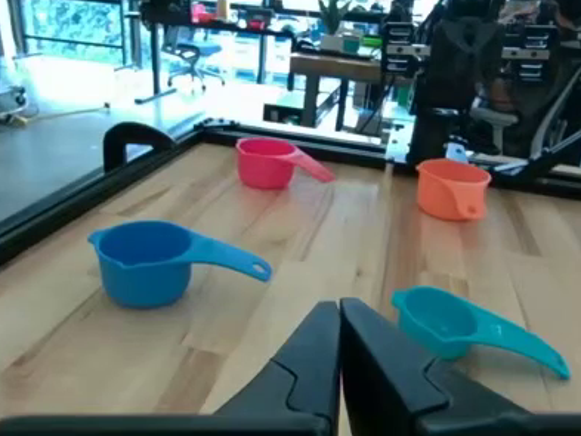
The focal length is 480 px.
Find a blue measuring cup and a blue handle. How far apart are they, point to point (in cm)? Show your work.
Blue measuring cup: at (135, 278), depth ≈ 36.0 cm
Blue handle: at (215, 253), depth ≈ 37.8 cm
Difference across the image ≈ 6.0 cm
Depth difference = 37.8 - 36.0 = 1.8 cm
Total distance = √(difference across the image² + depth difference²) = √(6.0² + 1.8²) = 6.3 cm
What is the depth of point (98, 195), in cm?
54.5
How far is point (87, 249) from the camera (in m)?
0.455
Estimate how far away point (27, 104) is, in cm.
371.3
